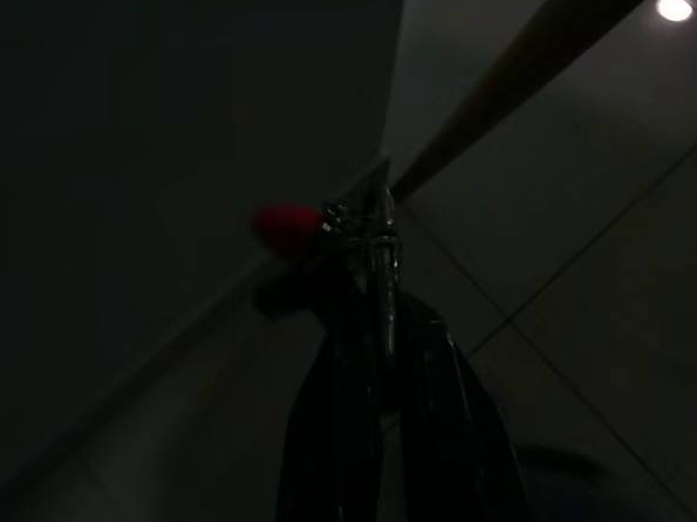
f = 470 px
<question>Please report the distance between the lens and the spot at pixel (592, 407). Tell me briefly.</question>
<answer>It's 25.2 in away.</answer>
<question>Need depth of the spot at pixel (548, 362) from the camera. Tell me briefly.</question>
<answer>The spot at pixel (548, 362) sits about 25.8 in away.</answer>
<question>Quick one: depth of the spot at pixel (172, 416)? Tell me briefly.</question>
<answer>29.9 in.</answer>
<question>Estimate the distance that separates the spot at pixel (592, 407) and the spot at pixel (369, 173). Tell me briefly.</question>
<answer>About 18.0 in, straight-line.</answer>
